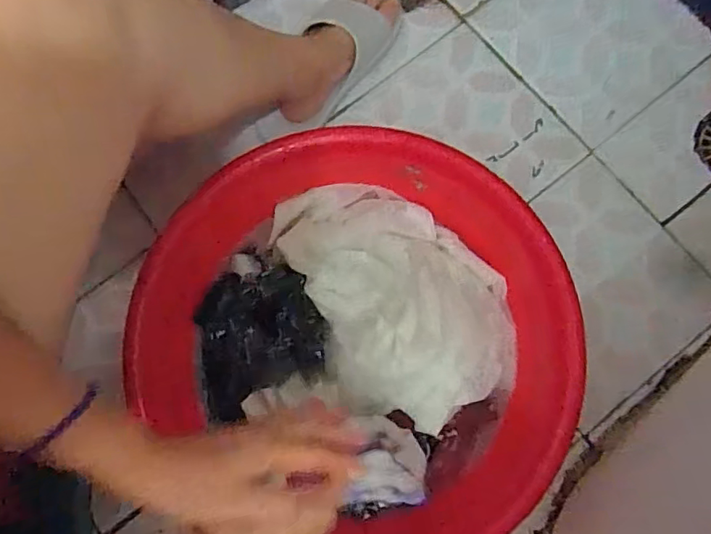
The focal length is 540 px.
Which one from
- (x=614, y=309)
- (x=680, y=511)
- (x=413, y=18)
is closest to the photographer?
(x=680, y=511)

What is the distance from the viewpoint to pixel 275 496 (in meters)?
0.335

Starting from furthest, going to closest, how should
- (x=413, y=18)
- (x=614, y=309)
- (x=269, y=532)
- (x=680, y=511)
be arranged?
(x=413, y=18) > (x=614, y=309) > (x=680, y=511) > (x=269, y=532)

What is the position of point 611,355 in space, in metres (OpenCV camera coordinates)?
(0.299, 0.103, 0.644)

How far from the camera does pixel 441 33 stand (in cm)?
73.6

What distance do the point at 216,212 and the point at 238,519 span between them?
0.994 feet

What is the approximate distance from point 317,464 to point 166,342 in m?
0.251

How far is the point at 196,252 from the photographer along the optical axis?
21.47 inches

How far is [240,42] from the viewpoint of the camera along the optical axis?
468 mm

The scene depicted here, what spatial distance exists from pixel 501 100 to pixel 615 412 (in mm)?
405

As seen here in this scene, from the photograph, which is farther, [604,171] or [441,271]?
[604,171]

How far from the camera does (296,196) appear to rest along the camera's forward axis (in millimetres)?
594

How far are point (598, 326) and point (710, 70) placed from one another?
1.238 ft

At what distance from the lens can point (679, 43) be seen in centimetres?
73.3

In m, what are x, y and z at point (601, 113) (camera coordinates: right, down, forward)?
(0.318, -0.198, 0.709)

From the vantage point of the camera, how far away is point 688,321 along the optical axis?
0.650m

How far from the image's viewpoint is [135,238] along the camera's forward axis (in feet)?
2.185

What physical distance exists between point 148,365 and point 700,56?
2.575 feet

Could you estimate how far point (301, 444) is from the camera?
371 mm

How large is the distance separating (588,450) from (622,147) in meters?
0.376

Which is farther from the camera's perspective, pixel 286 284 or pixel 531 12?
pixel 531 12

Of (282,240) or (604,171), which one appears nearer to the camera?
(282,240)

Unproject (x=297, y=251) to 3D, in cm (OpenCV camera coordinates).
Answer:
(-6.3, -1.7, 58.5)
